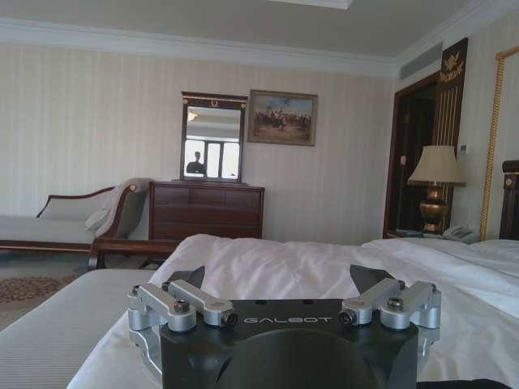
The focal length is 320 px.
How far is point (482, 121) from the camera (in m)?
2.484
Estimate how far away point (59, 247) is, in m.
2.905
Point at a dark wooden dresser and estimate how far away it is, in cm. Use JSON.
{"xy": [186, 208], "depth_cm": 325.7}
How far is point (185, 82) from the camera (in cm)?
364.4
